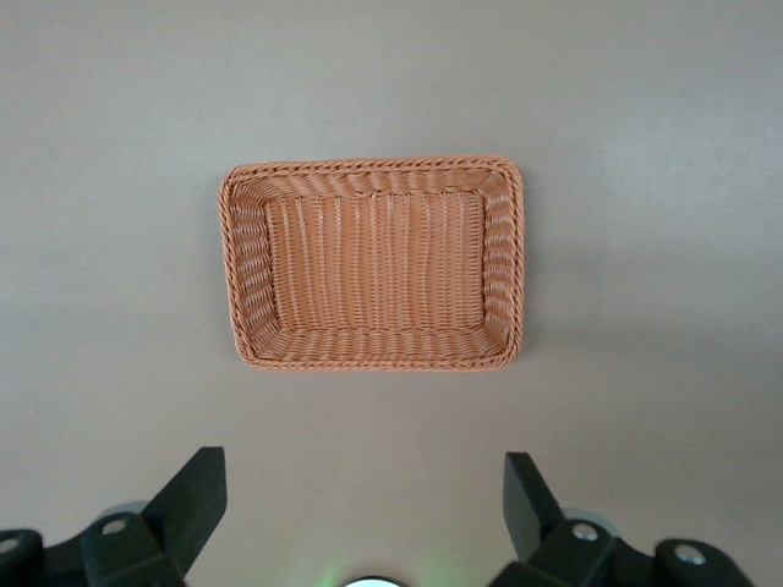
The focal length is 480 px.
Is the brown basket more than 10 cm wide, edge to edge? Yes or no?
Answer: Yes.
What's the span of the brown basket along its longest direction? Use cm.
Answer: 34.4 cm.
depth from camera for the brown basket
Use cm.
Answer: 60.3 cm.
